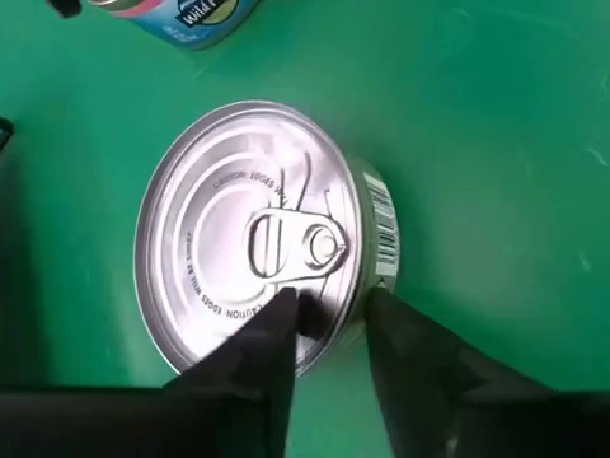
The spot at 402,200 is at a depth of 0.126 m.
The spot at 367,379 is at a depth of 0.125 m.
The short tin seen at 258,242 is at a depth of 0.114 m.
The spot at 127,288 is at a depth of 0.193 m.
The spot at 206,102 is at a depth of 0.180 m.
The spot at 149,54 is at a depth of 0.208 m.
